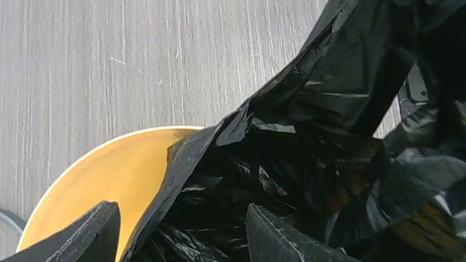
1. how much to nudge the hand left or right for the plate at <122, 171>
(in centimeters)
Something like 5 cm left.
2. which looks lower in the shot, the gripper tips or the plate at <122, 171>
The gripper tips are lower in the shot.
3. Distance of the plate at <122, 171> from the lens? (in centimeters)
Around 28 cm.
